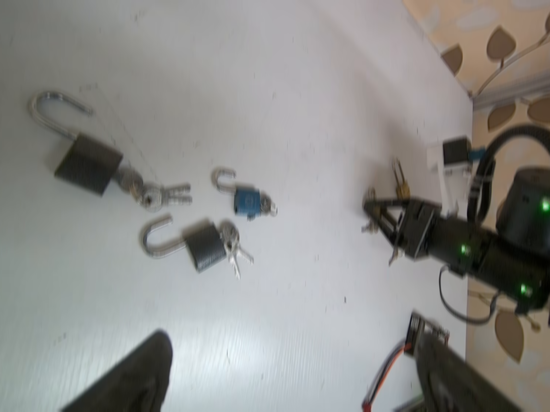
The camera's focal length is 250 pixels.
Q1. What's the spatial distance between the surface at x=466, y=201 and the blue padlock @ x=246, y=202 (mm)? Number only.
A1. 276

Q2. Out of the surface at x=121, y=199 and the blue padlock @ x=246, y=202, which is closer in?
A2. surface at x=121, y=199

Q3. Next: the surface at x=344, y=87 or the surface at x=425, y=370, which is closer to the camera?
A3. surface at x=425, y=370

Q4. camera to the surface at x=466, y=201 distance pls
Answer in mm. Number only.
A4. 293

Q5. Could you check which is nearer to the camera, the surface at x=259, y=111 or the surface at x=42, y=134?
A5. surface at x=42, y=134

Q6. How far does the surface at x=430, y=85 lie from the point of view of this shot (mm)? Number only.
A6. 522

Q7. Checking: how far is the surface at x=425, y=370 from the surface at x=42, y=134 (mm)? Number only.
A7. 251

